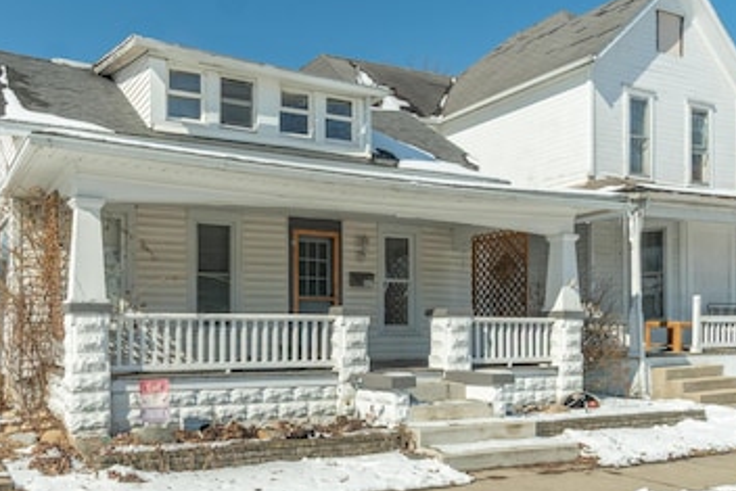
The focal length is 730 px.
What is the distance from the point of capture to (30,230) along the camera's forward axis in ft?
30.3

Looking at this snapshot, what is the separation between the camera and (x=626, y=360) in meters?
13.1

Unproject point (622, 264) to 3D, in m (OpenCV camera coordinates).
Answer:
(5.18, 0.44, 16.09)

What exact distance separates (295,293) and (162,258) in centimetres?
237

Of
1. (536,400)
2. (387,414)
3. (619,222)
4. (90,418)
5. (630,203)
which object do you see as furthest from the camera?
(619,222)

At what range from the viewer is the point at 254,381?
27.9 ft

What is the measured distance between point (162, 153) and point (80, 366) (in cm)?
244

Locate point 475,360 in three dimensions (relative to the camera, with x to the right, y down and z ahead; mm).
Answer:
(1482, 1635, 10494)

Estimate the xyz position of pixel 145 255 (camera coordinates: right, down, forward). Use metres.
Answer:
(-3.43, 0.15, 10.94)

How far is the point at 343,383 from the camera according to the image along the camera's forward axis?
29.9 feet

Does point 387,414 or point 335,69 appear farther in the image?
point 335,69

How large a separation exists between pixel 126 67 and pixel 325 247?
454cm

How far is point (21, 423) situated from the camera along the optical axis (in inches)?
346

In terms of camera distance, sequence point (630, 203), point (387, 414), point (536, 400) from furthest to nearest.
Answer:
point (630, 203) → point (536, 400) → point (387, 414)

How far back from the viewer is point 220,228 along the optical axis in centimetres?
1171

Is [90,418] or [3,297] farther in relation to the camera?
[3,297]

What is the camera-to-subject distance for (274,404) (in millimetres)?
8641

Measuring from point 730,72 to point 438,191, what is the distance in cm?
1186

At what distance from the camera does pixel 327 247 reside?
1281cm

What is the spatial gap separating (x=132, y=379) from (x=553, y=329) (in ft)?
20.8

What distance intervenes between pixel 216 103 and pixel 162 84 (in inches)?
35.3

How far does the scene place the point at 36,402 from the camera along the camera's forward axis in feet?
29.6

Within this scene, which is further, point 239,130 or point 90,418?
point 239,130
